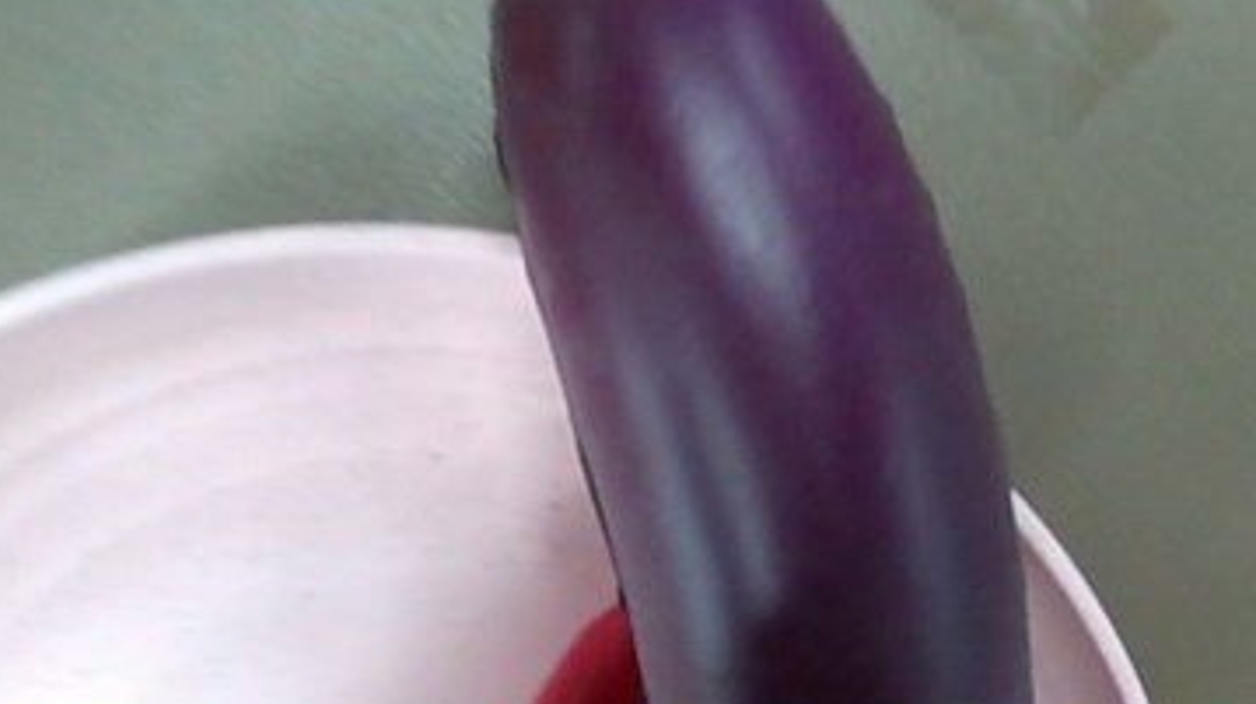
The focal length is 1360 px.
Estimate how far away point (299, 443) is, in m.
0.164
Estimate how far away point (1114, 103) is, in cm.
18.7
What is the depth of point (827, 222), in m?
0.113
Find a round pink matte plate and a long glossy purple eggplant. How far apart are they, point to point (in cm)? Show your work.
Round pink matte plate: at (138, 607), depth ≈ 16.6 cm
Long glossy purple eggplant: at (753, 302), depth ≈ 11.3 cm
Difference in the image plane ≈ 8.4 cm
Depth difference = 16.6 - 11.3 = 5.3 cm
Straight-line distance = sqrt(difference in the image plane^2 + depth difference^2) = sqrt(8.4^2 + 5.3^2) = 9.9 cm
